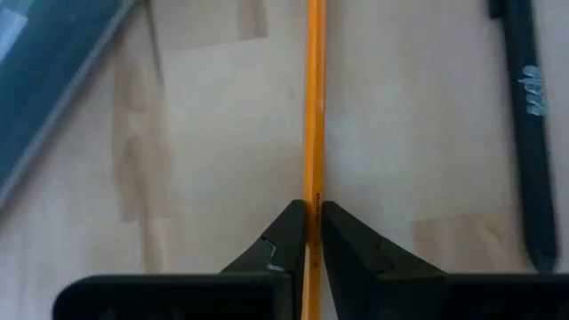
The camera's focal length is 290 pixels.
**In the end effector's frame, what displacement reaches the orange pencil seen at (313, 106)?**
0 mm left / 38 mm up / 13 mm forward

